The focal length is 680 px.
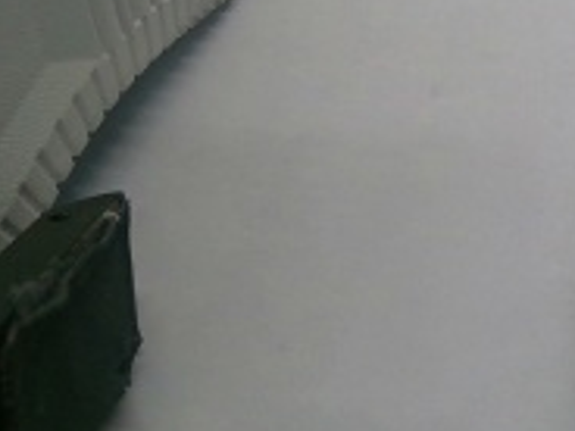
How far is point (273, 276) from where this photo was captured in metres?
0.111

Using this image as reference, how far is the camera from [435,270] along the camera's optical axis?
0.109 m

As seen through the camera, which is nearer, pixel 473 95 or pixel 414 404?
pixel 414 404

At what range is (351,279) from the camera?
0.359 ft

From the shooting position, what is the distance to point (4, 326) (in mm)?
62

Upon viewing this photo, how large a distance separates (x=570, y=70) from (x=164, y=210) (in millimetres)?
86

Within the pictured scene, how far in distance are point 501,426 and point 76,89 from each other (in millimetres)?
81

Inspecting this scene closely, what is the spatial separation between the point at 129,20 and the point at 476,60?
0.070m

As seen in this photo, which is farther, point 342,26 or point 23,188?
point 342,26

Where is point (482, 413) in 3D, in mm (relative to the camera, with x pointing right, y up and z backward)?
(28, -28, -95)

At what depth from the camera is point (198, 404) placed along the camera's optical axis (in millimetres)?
99

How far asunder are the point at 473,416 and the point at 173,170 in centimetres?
6.7

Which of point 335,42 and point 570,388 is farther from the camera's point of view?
point 335,42

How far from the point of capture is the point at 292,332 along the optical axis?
0.105 m

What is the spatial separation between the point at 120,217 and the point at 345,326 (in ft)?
0.129

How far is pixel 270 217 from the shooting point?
118mm

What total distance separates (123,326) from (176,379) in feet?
0.060

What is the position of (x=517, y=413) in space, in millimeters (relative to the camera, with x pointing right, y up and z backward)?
(32, -28, -95)

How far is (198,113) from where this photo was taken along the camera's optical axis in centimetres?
13.4

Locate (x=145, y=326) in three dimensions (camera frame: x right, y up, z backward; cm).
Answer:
(-2.2, -1.7, -10.7)

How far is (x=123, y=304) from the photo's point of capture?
3.37 inches
